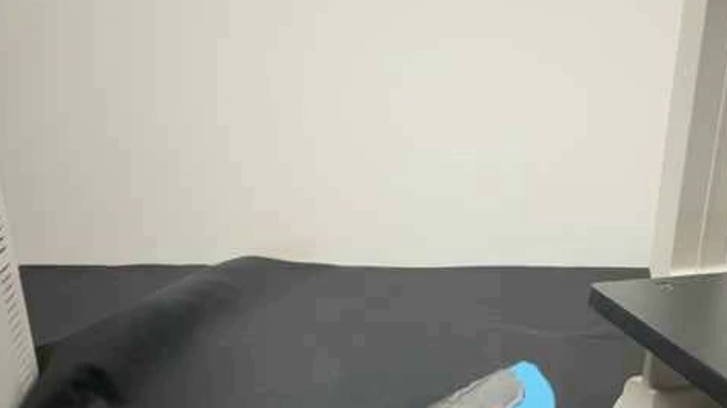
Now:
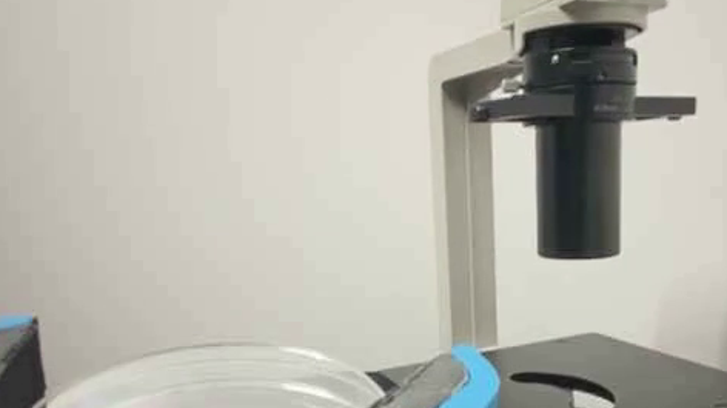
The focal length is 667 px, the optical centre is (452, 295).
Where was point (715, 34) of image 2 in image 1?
out of view
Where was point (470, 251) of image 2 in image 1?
[715, 143]
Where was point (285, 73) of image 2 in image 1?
out of view
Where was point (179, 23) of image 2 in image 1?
out of view
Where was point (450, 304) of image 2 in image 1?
[678, 209]
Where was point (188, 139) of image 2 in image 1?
out of view
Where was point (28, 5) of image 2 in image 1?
out of view
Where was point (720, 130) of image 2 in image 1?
out of view
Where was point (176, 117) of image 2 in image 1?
out of view
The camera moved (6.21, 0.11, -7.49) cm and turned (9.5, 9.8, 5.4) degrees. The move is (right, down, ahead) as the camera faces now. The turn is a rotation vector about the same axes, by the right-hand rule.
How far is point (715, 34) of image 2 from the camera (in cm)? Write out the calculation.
Same point in image 1: out of view, so can't triangulate
Depth by eye ≈ 52.6 cm
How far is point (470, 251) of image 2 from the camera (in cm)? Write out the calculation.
Same point in image 1: (715, 143)
Lens distortion: small
Without the rotation = (715, 143) rotated by (-9.5, -9.8, -5.4) degrees = (576, 244)
Parallax in x = 576 - 470 = 106 px
Pixels from centre = 576 - 452 = 124 px
Depth = (focal length * move right - pixels from centre * move ahead) / parallax = (667 * 6.21 - 124 * (-7.49)) / 106 = (4142.07 - (-928.76)) / 106 = 5070.83 / 106 = 47.8 cm
